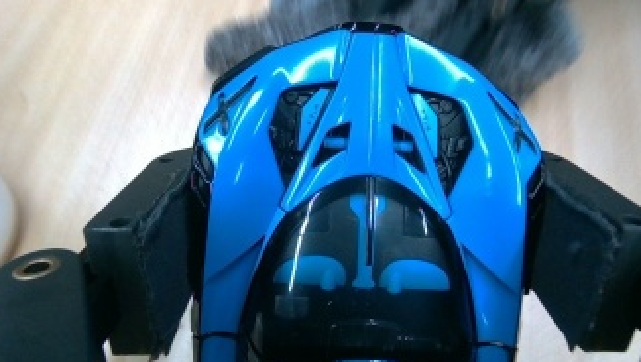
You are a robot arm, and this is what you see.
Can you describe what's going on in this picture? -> A shiny blue toy car with a dark, see-through canopy sits between two black gripper fingers. Behind it, a fuzzy grey item lies on a pale wood-look surface. Part of a whitish rounded object shows at the left edge.
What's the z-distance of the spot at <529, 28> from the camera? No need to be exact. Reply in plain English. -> The z-distance from the camera to the spot at <529, 28> is 17 cm.
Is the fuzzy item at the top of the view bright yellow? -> No, it's grey.
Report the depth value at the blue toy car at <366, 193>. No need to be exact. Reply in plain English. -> The blue toy car at <366, 193> sits 7 cm from the camera.
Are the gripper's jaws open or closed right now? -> The jaws are apart, with the blue toy car between them.
